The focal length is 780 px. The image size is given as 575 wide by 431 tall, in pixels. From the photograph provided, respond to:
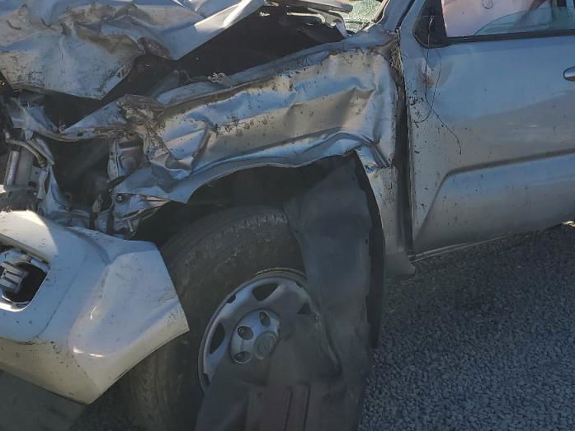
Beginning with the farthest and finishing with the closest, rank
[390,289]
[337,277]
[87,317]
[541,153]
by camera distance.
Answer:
[390,289] → [541,153] → [337,277] → [87,317]

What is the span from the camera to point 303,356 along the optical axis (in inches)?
106

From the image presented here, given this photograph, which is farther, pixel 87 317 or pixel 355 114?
pixel 355 114

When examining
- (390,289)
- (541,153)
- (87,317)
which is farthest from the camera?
(390,289)

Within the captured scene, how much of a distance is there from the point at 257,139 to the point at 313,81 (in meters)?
0.32

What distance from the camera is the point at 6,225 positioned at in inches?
101

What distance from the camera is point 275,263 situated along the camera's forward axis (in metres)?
2.87

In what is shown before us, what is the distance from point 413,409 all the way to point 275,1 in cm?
175

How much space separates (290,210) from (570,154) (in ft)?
4.98

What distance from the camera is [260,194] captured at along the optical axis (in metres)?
3.11

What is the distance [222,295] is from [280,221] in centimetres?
34

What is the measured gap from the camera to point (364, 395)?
9.49 ft

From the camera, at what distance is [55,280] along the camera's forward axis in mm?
2411

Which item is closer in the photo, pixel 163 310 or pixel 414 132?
pixel 163 310

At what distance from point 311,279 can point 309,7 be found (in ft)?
3.49

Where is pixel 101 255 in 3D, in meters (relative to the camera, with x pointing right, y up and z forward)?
(-0.56, -0.12, 2.46)

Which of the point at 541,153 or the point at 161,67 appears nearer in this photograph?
the point at 161,67

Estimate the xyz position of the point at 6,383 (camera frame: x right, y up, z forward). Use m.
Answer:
(-0.90, -0.53, 2.65)

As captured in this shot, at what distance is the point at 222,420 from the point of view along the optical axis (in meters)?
2.54

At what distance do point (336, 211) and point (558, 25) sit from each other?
1.61 metres

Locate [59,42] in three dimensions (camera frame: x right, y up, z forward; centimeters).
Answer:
(-80, 61, 279)

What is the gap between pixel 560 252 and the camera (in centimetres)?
503

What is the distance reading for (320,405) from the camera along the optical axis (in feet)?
8.65
